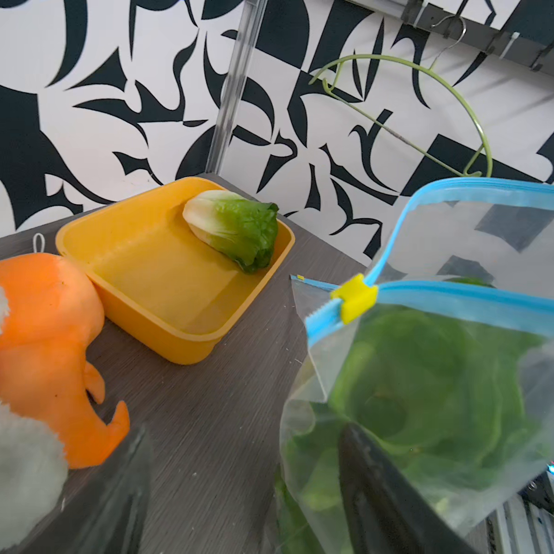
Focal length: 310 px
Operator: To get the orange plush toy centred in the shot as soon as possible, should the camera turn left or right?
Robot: left
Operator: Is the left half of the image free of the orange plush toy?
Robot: no
